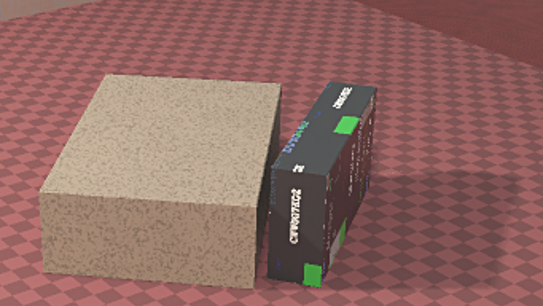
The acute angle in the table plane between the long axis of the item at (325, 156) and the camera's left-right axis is 74 deg.
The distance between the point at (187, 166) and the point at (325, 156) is 0.092 m.
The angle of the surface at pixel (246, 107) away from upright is 90 deg.
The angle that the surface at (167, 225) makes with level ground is 90 deg.
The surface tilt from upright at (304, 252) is 0 deg.
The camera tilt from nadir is 65 deg.
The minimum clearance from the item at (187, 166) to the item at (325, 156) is 0.007 m.
